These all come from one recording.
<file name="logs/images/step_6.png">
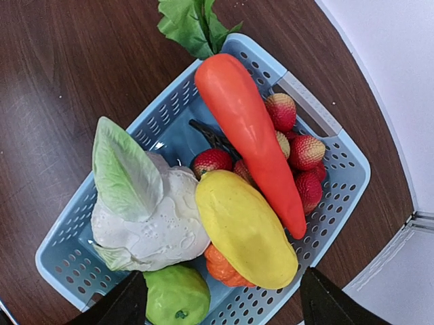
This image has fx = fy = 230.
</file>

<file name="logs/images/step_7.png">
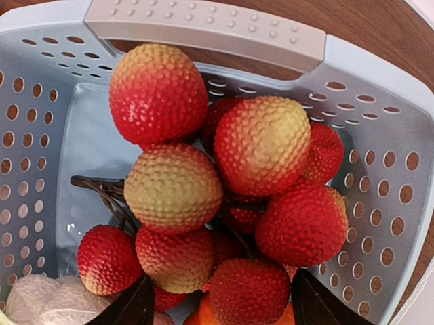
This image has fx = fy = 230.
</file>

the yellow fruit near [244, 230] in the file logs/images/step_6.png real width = 2.0 inches
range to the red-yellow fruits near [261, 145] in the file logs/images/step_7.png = 2.7 inches
